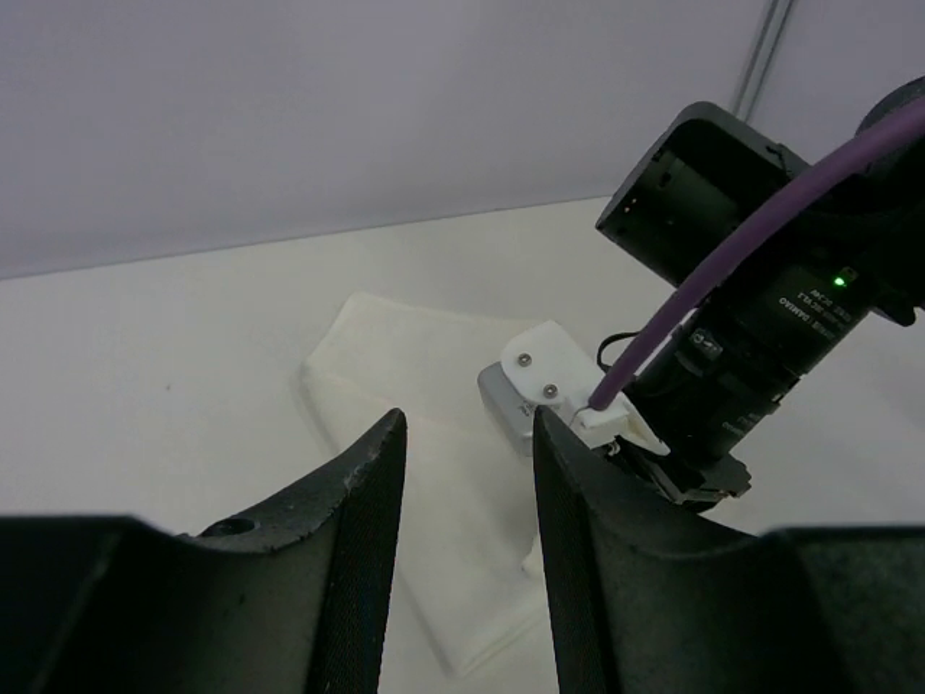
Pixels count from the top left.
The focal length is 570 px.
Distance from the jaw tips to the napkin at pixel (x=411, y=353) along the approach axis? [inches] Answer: 8.8in more.
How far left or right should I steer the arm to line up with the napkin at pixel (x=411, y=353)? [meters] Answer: From here, 0.048m left.
